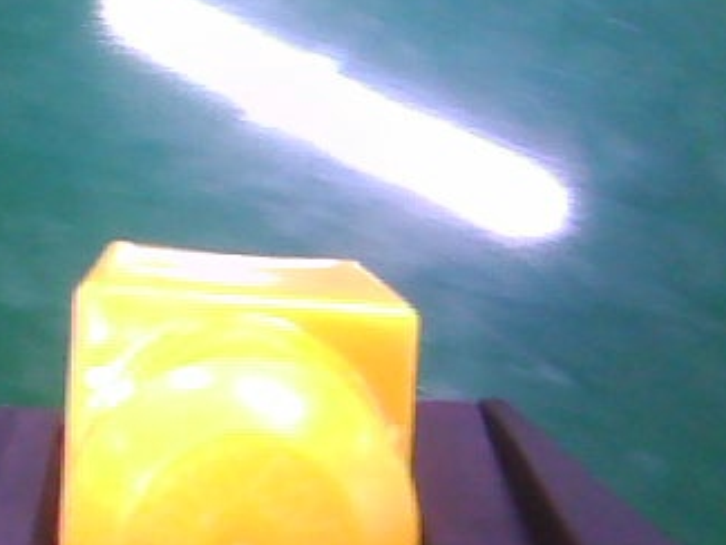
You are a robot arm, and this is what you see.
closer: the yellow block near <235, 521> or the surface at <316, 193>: The yellow block near <235, 521>
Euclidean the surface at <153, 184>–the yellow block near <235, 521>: 11 in
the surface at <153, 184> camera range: 15 in
